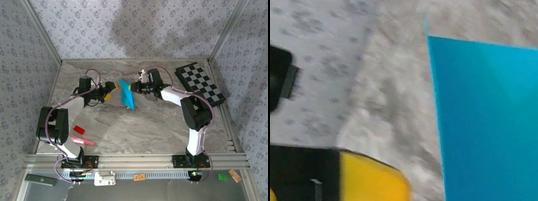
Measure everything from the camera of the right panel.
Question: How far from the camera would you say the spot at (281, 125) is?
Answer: It's roughly 630 mm from the lens.

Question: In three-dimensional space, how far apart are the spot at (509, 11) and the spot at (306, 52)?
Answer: That's roughly 413 mm.

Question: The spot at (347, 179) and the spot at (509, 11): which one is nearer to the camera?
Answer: The spot at (347, 179) is nearer the lens.

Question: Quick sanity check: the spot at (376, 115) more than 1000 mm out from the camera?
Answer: no

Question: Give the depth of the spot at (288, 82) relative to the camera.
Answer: That's 231 mm.

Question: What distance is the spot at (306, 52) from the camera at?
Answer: Maybe 626 mm.

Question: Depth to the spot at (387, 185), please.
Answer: Looks like 217 mm.

